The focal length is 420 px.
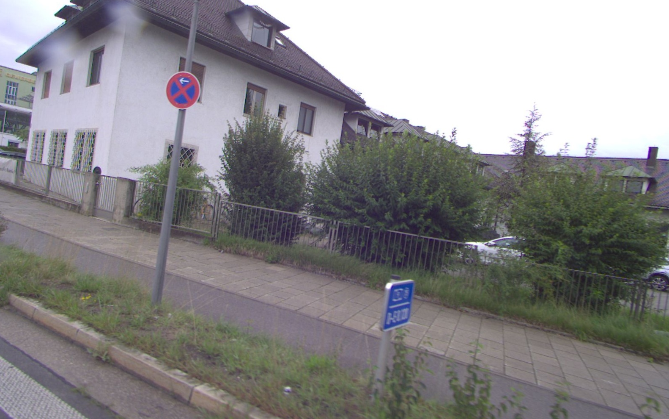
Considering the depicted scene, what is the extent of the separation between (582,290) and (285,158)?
23.7 feet

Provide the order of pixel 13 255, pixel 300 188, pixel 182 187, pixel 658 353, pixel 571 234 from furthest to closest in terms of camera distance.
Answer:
pixel 300 188, pixel 182 187, pixel 571 234, pixel 658 353, pixel 13 255

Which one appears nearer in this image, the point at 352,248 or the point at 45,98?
the point at 352,248

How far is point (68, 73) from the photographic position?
62.6 ft

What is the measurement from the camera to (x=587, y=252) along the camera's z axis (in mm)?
8601

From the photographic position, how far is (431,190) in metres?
9.20

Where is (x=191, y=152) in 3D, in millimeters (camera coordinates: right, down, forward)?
(-5499, -2102, 15938)

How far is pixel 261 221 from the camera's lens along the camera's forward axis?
10312 millimetres

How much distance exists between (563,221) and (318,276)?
206 inches

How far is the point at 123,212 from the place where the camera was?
11.0m

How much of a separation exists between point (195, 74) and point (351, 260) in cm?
529

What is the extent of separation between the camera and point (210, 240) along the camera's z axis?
32.3 ft

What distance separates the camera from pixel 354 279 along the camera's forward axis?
28.2 feet

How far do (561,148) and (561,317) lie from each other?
4.05 m

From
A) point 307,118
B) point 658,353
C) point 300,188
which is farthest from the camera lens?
point 307,118

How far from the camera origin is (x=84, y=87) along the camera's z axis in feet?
54.6

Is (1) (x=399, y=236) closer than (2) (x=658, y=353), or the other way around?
(2) (x=658, y=353)

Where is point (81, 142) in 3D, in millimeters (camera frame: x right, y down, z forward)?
(-9897, -2530, 16100)

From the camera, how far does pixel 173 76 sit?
476 cm

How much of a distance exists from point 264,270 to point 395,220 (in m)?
3.05

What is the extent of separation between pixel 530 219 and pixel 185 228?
8.39m

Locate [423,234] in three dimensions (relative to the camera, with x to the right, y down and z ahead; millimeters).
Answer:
(1868, 518, 8821)

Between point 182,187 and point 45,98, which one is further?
point 45,98
